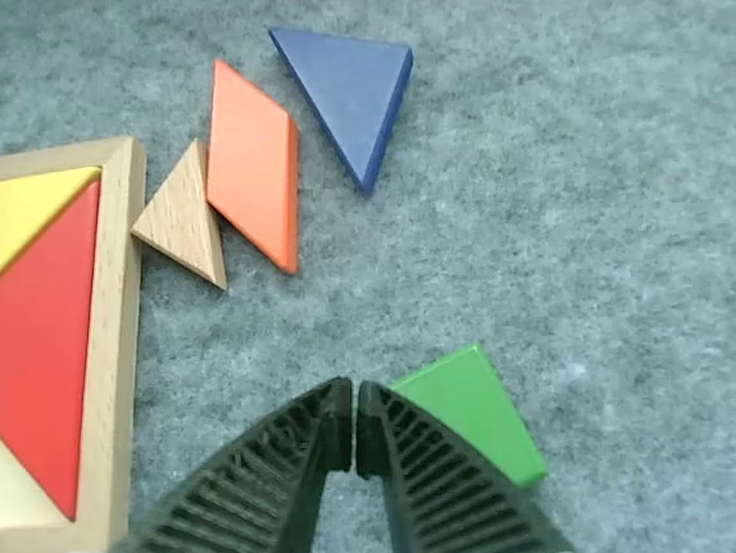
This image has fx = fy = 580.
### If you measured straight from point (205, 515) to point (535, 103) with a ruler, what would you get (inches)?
approx 5.6 inches

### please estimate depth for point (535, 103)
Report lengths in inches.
Point (535, 103) sits about 6.7 inches away.

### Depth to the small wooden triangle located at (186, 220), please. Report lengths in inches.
The depth is 6.6 inches.

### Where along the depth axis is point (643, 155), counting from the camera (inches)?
Around 6.2 inches.

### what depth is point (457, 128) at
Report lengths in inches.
6.8 inches from the camera.

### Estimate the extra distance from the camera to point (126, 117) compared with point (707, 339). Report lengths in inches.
About 2.2 inches further away.

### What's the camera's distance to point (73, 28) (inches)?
8.4 inches or so.

